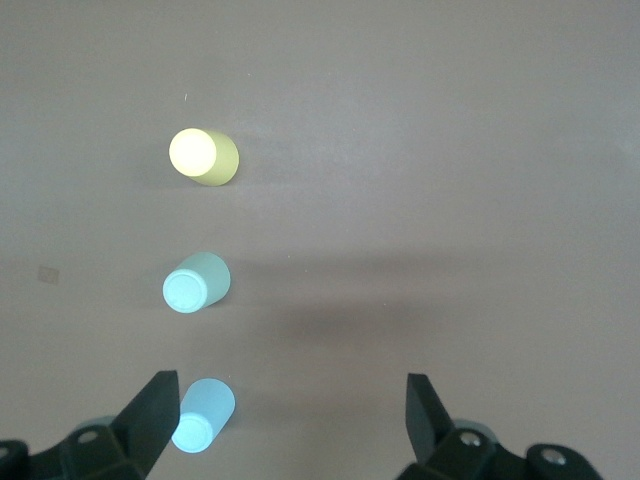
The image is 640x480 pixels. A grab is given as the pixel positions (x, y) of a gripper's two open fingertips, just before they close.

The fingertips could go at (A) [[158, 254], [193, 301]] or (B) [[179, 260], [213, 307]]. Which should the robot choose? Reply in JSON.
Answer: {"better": "B", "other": "finger_hits_object"}

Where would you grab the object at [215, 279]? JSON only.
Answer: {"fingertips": [[176, 258], [214, 310]]}

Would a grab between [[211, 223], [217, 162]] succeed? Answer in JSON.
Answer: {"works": false, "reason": "finger_hits_object"}

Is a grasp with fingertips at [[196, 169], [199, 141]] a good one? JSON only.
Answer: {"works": false, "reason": "too_narrow"}

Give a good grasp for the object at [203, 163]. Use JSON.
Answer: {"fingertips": [[195, 187], [211, 123]]}

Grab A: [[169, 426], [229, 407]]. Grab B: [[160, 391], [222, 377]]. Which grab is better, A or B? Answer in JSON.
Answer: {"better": "A", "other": "misses"}

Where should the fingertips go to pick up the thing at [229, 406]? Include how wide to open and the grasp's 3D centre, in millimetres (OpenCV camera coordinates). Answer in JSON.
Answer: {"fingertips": [[178, 405], [228, 430]], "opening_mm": 77, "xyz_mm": [-164, 243, 529]}

